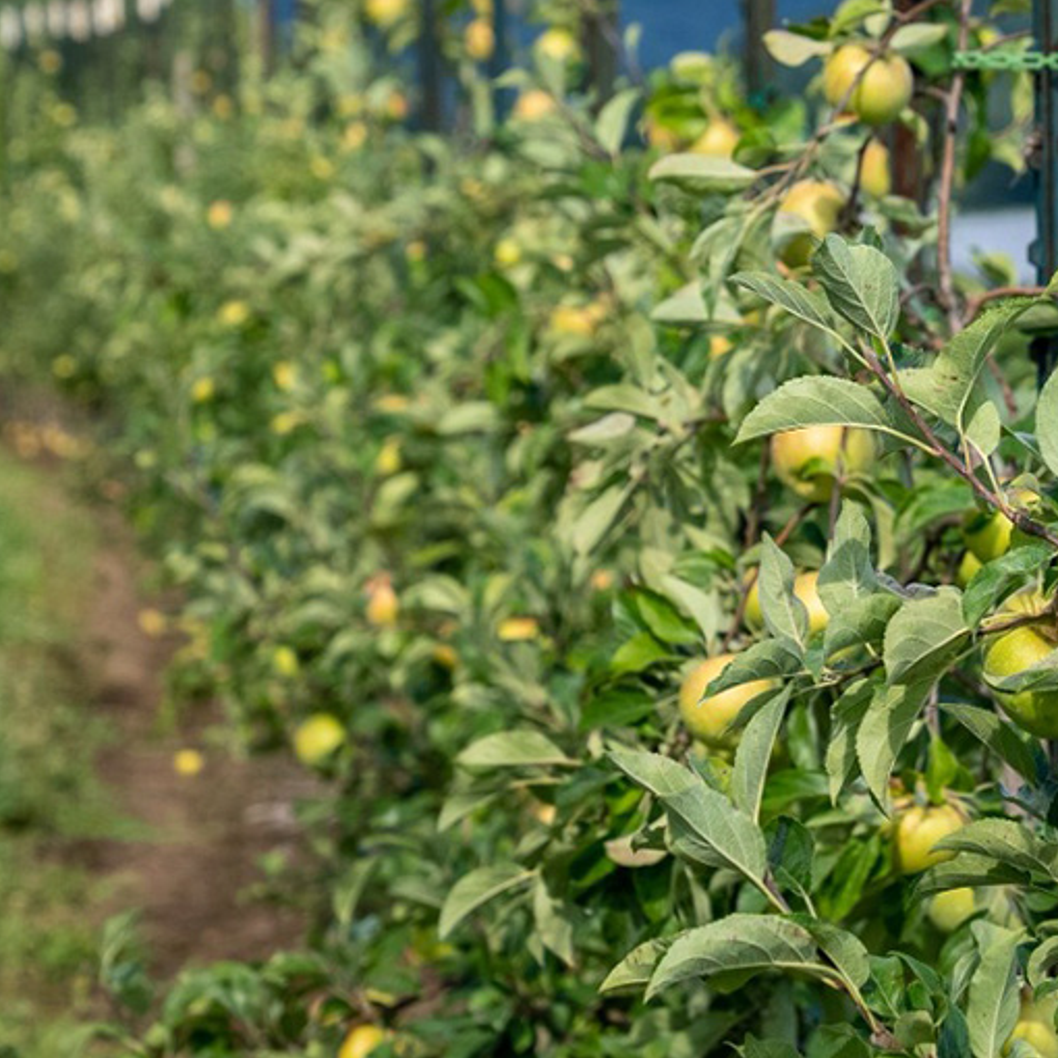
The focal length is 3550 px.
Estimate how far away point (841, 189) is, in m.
2.574
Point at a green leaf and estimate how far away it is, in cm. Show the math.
Pixel: (820, 407)
Edges: (745, 413), (888, 405)
Apparent size = sqrt((888 - 745)^2 + (413 - 405)^2) = 143 px
Physical size ≈ 7.3 cm
Distance from the camera = focal length * physical size / apparent size = 3550 * 7.3 / 143 = 181.2 cm
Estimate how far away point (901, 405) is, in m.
1.851
